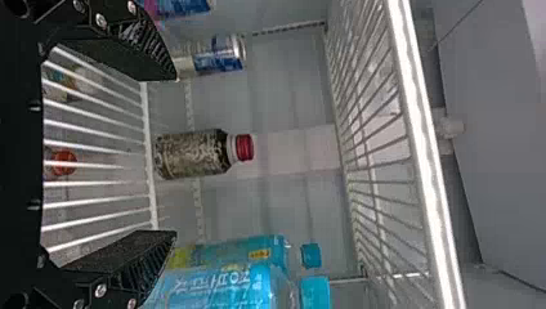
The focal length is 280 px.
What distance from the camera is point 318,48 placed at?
54.3 centimetres

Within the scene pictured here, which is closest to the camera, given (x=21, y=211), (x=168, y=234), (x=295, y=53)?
(x=21, y=211)

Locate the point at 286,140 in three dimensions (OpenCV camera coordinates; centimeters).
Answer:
(1.7, -2.3, 52.3)

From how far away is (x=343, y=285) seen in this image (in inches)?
18.09

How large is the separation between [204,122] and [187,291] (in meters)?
0.38

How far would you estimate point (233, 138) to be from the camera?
0.38m

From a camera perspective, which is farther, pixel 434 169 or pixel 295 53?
pixel 295 53

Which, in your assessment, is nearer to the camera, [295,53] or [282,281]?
[282,281]

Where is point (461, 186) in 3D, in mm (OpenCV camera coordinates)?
(324, 58, 488)

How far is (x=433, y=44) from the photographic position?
511mm

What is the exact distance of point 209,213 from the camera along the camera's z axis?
0.54 metres

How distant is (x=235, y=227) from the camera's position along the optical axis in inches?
20.93

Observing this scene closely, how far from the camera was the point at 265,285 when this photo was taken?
0.21m

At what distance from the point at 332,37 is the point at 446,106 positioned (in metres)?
0.24

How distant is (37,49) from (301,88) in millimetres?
483

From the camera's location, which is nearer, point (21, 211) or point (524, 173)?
point (21, 211)

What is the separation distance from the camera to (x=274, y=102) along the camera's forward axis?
1.786 ft

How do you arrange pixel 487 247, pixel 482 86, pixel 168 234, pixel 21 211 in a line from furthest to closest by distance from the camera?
pixel 487 247 > pixel 482 86 > pixel 168 234 > pixel 21 211

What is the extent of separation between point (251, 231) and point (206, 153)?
22.6 centimetres

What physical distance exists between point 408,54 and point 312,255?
0.27m

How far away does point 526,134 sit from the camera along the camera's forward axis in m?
0.34

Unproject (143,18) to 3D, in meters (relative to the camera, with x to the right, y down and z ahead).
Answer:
(-0.067, -0.067, 0.138)

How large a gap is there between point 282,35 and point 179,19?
7.46 inches
